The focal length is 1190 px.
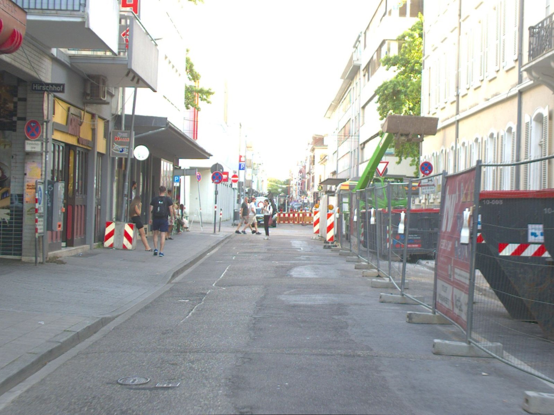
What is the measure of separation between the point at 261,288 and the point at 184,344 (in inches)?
399

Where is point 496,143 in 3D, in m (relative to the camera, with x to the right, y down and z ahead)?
(7.20, -2.08, 38.91)

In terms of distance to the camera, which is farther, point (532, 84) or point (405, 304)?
point (532, 84)

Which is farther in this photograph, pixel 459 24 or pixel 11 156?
pixel 459 24

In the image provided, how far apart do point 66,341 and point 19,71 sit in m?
10.4

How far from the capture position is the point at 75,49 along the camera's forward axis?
24.1 meters

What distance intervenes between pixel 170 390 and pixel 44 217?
48.2ft

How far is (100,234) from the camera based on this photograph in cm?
3153

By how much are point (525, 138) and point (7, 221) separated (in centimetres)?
1571

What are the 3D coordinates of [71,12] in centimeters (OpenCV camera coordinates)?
(-360, -340, 2086)

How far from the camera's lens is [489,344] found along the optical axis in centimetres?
1377

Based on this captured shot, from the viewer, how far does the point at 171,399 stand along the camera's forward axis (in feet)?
30.3

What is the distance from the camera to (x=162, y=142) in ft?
138

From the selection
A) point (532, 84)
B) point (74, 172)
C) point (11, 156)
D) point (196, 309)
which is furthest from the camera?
point (532, 84)

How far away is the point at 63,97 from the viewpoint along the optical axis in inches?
971

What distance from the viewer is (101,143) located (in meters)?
31.2

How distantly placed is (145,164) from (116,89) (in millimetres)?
10458

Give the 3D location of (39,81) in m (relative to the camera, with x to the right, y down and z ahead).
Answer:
(-4.94, -2.61, 24.68)

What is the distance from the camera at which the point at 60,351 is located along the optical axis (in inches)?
461

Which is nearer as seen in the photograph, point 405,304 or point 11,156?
point 405,304

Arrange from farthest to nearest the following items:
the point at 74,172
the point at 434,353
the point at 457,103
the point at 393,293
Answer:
1. the point at 457,103
2. the point at 74,172
3. the point at 393,293
4. the point at 434,353

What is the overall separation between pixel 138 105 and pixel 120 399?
2720 centimetres

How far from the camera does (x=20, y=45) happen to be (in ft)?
63.8
